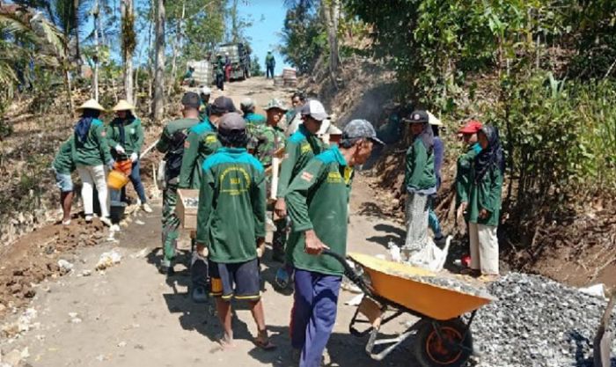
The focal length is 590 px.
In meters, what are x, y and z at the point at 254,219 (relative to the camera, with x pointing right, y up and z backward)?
(-0.44, -0.30, -4.85)

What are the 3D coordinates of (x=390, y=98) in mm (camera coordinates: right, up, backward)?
(2157, 2238, -15383)

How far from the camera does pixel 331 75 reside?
21156 mm

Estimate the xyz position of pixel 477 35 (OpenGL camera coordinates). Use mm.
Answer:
(2754, 2403, -9539)

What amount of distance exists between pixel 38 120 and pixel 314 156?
666 inches

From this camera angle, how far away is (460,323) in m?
4.40

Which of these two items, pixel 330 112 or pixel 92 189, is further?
pixel 330 112

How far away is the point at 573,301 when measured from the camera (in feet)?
16.8

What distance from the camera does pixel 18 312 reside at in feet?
18.8

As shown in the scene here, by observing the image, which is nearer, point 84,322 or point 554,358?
point 554,358

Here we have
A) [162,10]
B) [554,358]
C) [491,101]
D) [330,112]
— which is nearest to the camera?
[554,358]

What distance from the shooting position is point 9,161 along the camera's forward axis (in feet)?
48.1

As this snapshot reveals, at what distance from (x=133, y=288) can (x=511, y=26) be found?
610 centimetres

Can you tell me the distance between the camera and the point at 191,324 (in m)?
5.49

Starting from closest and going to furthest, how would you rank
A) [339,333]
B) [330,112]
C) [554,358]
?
[554,358]
[339,333]
[330,112]

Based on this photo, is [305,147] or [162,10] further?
[162,10]

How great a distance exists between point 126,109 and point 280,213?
4.98 m

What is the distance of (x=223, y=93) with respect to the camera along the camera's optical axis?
25.8 m

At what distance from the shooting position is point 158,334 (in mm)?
5238

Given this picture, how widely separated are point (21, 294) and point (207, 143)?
8.25 feet

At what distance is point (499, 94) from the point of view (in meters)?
8.15

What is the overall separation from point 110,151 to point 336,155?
198 inches

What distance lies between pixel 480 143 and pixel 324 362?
306cm
